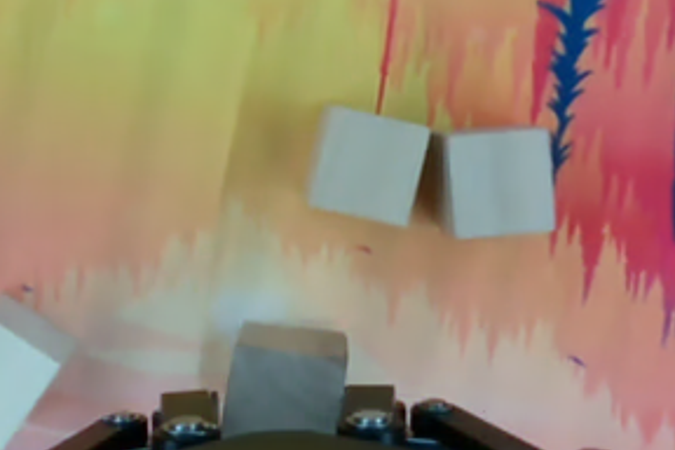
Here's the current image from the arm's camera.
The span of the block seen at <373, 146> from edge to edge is 0.031 metres.
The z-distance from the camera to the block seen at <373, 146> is 0.305 metres.
